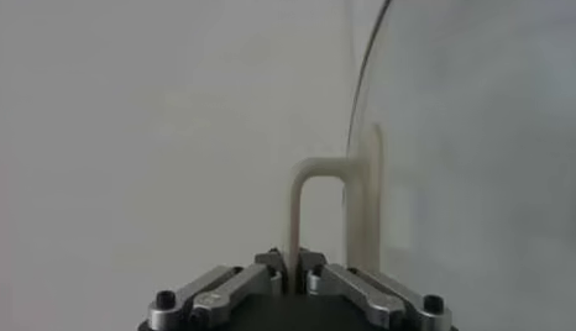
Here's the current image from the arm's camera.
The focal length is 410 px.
Query: What's the distance from my viewpoint to the spot at pixel column 131, row 73 in centimetres? A rough figure will do. Reply in plain English.
Result: Somewhere near 57 cm.
Query: Need depth of the spot at pixel column 90, row 26 from the camera. [centimetres] A rough figure will do. Reply in plain English.
Result: Roughly 57 cm from the viewpoint.
Query: What is the distance between the camera and the spot at pixel column 110, row 299 in centimetres? A rough figure will do. Reply in plain English.
Result: Looks like 61 cm.
Query: Using depth, how far is the spot at pixel column 312, row 215 from the spot at pixel column 131, row 73 in centimetres? A rough figure will do. Reply in plain English.
Result: Roughly 33 cm in a straight line.
Query: Looking at this photo, what's the depth of the spot at pixel column 90, row 51 in centimetres? A rough figure will do. Reply in plain English.
Result: I'd say 57 cm.
